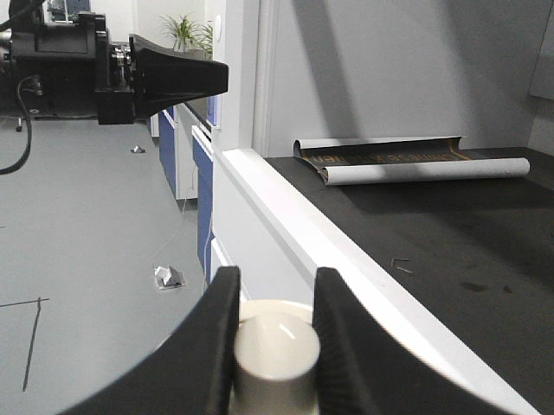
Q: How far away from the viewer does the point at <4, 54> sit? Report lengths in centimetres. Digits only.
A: 26.2
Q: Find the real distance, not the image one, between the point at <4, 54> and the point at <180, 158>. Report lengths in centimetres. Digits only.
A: 223.5
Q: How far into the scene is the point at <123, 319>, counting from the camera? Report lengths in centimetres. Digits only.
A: 165.7
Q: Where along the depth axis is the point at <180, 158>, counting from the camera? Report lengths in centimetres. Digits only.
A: 245.9
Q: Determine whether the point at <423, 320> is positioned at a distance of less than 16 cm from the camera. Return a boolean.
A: False
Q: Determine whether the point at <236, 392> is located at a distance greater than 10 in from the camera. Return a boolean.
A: False
